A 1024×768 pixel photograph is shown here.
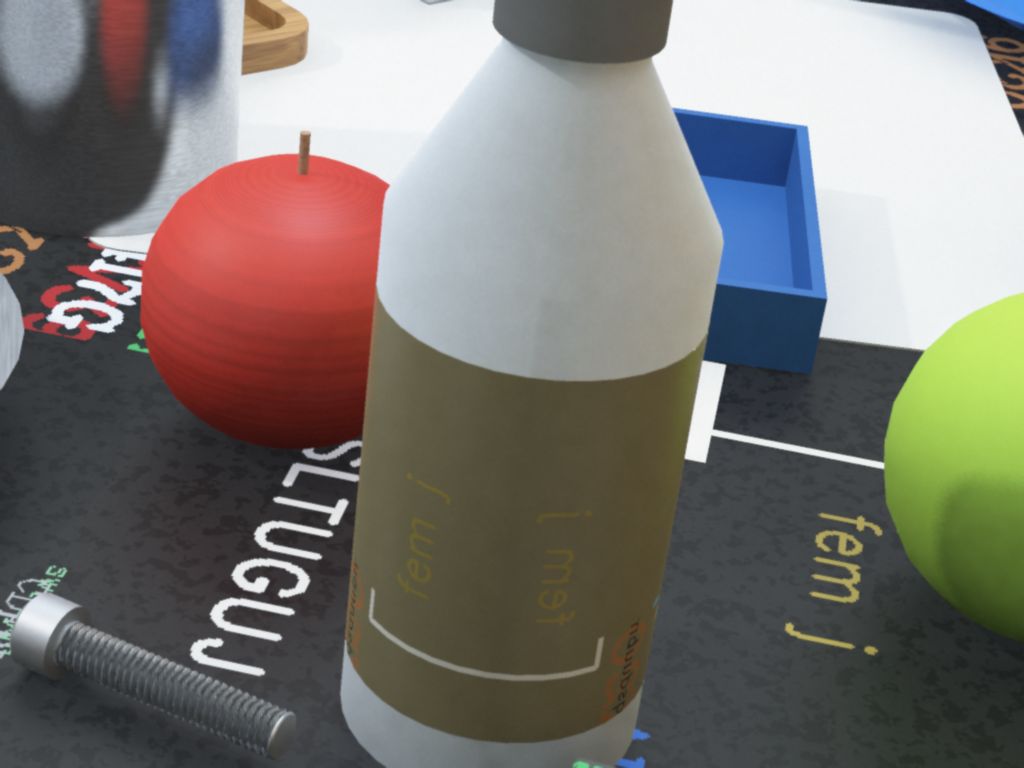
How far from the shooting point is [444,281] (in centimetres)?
34.3

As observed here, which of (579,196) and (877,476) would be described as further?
(877,476)

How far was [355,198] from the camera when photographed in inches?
18.37

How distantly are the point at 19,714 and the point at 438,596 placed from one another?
92mm

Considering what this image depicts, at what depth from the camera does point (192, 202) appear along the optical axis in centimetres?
46.9

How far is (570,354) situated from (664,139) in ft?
0.13

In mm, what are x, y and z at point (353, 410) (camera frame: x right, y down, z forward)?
(-36, 6, 468)

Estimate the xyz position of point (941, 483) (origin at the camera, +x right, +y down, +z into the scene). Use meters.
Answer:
(0.091, 0.021, 0.429)

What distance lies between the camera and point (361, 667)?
1.299 feet

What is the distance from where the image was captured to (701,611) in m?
0.46

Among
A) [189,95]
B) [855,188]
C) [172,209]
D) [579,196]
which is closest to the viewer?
[579,196]

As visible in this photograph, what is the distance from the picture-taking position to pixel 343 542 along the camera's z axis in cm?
46.2

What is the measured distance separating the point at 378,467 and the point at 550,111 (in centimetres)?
7.7

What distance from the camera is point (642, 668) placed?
15.76 inches

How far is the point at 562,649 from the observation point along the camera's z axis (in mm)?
376

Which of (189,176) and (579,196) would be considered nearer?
(579,196)
